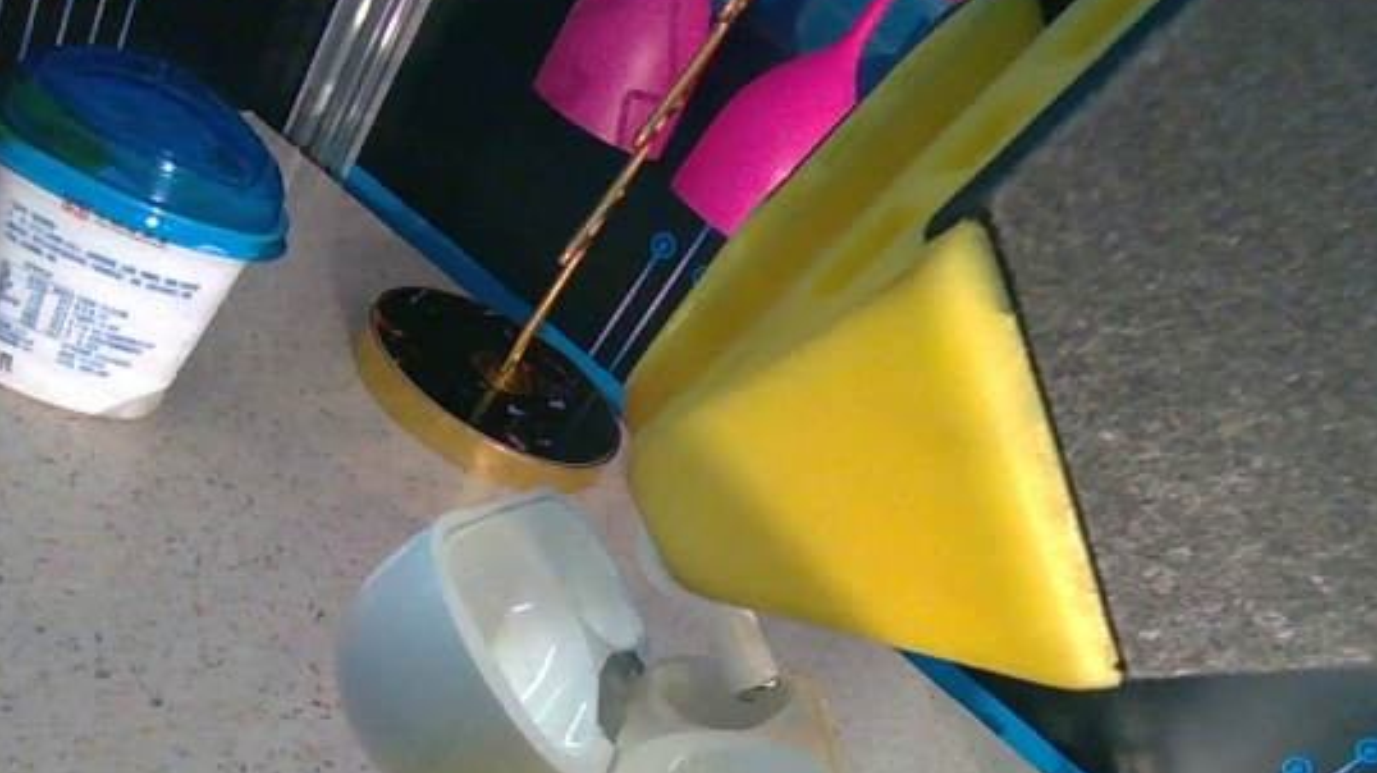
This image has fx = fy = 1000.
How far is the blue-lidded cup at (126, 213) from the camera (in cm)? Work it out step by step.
True size: about 13.0 cm
Opposite edges: (121, 50), (134, 418)
Size in the image = sqrt((134 - 121)^2 + (418 - 50)^2) = 368 px
Distance = focal length * true size / size in the image = 1000 * 13.0 / 368 = 35.3 cm
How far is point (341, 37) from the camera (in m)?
0.669
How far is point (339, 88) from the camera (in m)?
0.687
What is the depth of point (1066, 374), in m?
0.063
